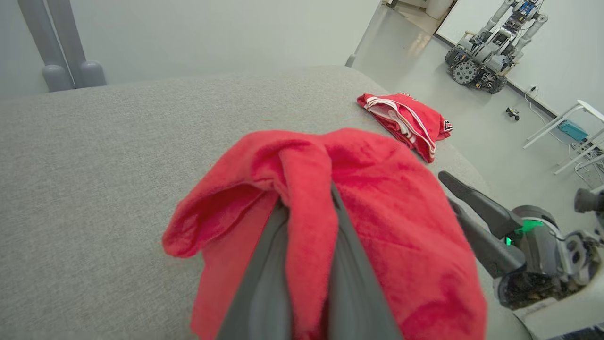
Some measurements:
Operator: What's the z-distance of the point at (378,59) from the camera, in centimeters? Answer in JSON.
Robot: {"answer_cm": 218.4}
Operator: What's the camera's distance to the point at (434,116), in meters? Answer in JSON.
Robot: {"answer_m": 0.479}
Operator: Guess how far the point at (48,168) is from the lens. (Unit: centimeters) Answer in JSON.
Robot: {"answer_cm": 19.7}
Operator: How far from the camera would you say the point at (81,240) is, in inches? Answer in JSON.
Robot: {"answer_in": 6.8}
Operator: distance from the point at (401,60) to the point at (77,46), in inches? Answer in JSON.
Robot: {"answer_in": 102.2}
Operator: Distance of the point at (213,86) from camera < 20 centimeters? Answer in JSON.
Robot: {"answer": false}
